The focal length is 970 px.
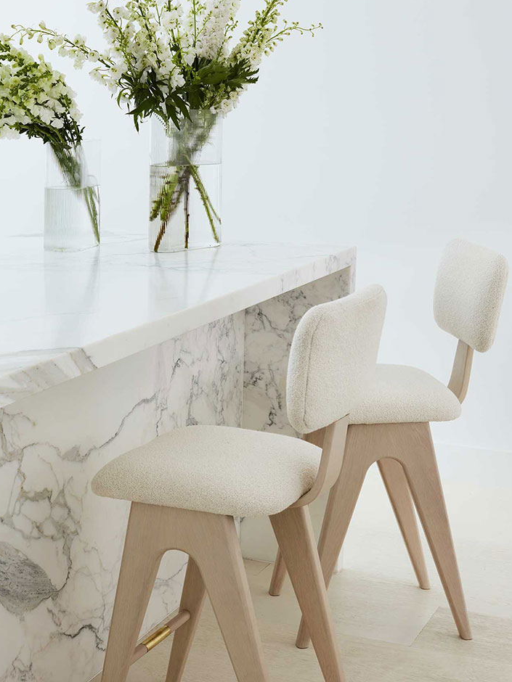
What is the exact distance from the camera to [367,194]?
3383mm

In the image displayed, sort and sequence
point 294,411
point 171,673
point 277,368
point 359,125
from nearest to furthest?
point 294,411, point 171,673, point 277,368, point 359,125

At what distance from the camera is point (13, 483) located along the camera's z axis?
172cm

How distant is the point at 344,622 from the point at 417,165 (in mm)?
1652

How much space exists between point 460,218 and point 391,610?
146 centimetres

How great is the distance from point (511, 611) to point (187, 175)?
4.34 ft

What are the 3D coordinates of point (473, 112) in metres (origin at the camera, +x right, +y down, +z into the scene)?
(0.72, -0.75, 3.21)

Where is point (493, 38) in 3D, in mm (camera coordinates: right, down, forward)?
(766, -976, 3146)

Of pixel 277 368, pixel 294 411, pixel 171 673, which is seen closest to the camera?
pixel 294 411

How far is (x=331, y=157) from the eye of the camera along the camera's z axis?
134 inches

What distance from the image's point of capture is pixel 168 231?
221 centimetres

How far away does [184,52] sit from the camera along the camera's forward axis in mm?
2078

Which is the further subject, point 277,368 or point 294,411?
point 277,368

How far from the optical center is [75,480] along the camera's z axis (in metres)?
1.91

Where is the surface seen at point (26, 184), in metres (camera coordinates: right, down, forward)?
(-0.91, -0.62, 3.87)

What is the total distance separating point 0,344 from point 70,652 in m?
0.84

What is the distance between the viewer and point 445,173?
129 inches

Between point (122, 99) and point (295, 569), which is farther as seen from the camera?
point (122, 99)

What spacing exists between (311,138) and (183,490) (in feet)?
6.88

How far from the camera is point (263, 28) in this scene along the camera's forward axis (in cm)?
214

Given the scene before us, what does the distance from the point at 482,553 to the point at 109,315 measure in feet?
5.28

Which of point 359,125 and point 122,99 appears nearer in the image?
point 122,99

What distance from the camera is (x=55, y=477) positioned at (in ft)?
6.04
